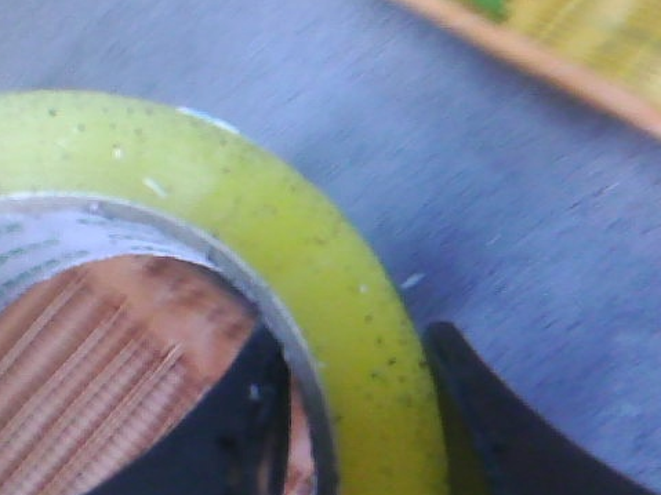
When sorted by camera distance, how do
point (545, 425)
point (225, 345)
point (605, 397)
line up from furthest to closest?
1. point (225, 345)
2. point (605, 397)
3. point (545, 425)

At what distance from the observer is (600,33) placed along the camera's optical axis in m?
0.33

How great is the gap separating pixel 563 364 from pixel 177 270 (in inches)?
6.69

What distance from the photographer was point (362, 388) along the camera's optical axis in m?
0.10

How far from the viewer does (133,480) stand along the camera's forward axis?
0.07 m

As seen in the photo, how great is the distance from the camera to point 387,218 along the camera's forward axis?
0.33 metres

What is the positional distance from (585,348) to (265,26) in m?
0.24

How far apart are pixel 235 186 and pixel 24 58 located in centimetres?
36.6

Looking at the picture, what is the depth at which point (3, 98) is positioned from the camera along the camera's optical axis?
0.10 meters

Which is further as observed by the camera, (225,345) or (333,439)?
(225,345)

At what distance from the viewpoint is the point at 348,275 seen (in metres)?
0.10

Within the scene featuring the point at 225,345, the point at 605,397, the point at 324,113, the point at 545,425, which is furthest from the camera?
the point at 324,113

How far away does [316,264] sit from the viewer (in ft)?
0.32

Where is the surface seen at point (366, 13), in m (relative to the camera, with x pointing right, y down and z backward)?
(0.020, -0.129, -0.368)

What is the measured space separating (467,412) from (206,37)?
343 millimetres

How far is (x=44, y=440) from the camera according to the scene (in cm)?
32.3

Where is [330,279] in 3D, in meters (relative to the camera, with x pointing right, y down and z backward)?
(0.000, 0.004, -0.097)

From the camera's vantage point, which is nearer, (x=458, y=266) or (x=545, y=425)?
(x=545, y=425)

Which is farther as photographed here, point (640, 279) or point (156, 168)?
point (640, 279)

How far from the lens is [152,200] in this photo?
96 mm

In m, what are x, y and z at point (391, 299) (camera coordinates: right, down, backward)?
(0.009, 0.008, -0.098)

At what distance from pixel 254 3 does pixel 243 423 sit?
344mm

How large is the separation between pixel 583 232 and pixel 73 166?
10.33 inches
